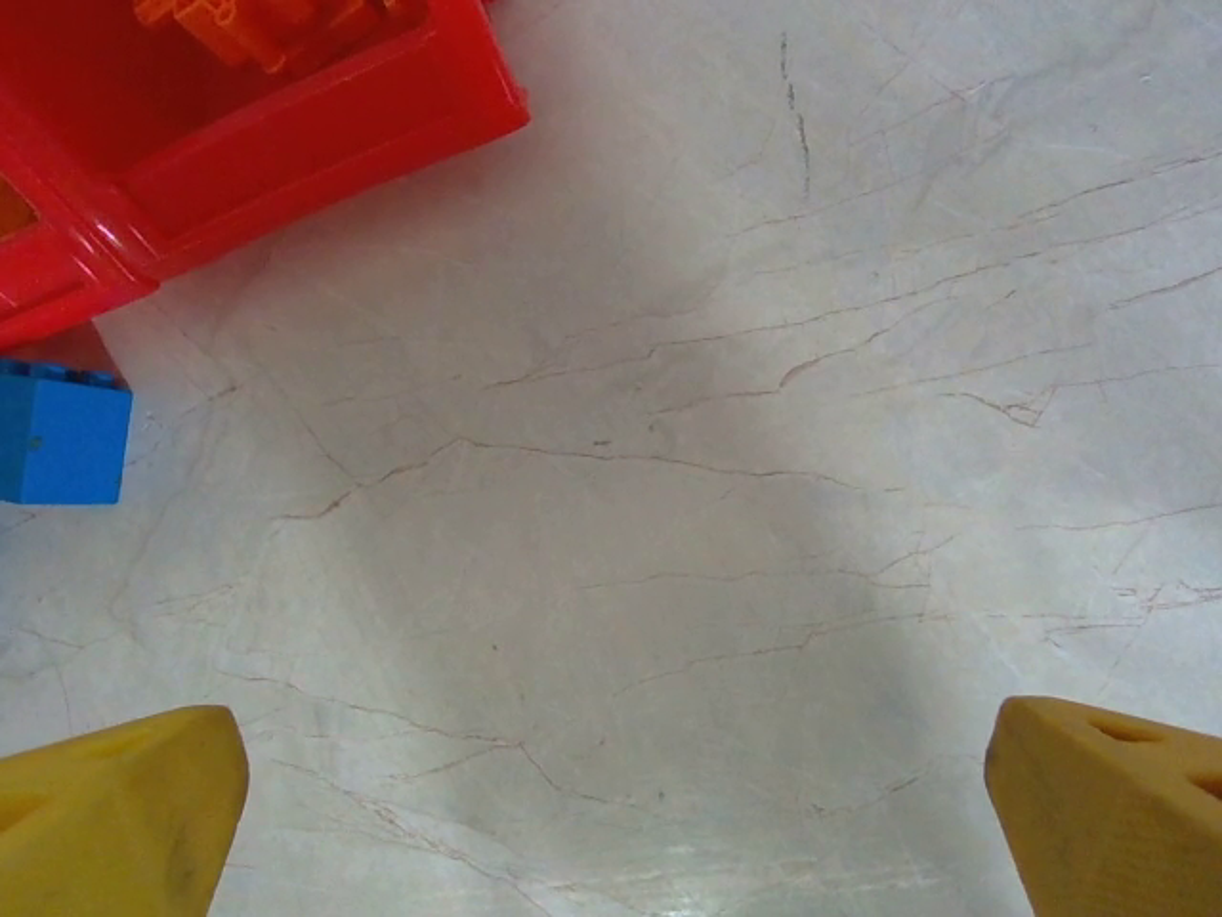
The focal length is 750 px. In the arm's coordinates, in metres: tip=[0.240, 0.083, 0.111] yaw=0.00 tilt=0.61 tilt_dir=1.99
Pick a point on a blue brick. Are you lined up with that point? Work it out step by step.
Blue brick: at (58, 436)
Where the gripper would land, going straight down: (724, 633)
Gap right in the picture ≈ -0.201 m
Gap up in the picture ≈ 0.058 m
Picture right, in the arm's axes = (cos(yaw), sin(yaw)) = (cos(0.00), sin(0.00)) = (1.000, 0.000)
Picture up, in the arm's axes = (-sin(yaw), cos(yaw)) = (0.000, 1.000)
Move = gap right * picture right + gap up * picture up = -0.201 * (1.000, 0.000) + 0.058 * (0.000, 1.000) = (-0.201, 0.058) m
Goal = tip + move = (0.240, 0.083) + (-0.201, 0.058) = (0.039, 0.141) m
Distance to move = sqrt((-0.201)^2 + 0.058^2) = 0.209 m
Lined up (within 0.02 m)? 0.209 >= 0.02, so no
